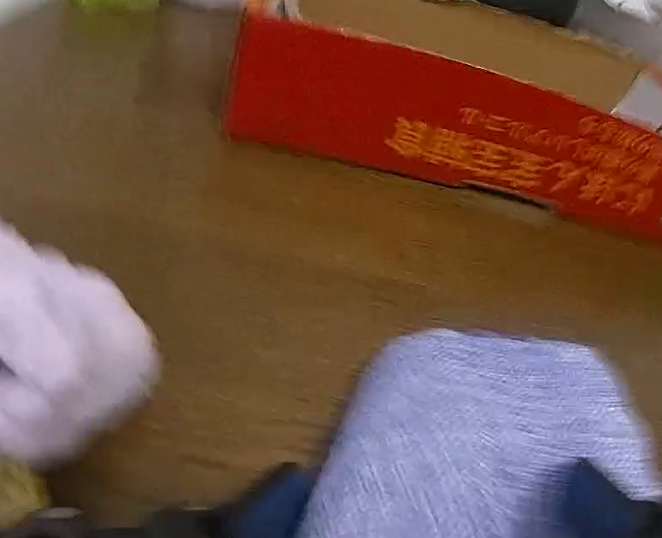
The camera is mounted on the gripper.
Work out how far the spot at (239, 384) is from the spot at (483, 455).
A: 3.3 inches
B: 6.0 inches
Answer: A
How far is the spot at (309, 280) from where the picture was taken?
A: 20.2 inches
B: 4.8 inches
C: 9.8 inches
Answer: C
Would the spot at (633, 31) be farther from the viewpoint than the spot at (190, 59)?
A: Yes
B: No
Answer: A
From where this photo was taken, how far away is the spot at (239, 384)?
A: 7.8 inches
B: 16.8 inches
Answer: A
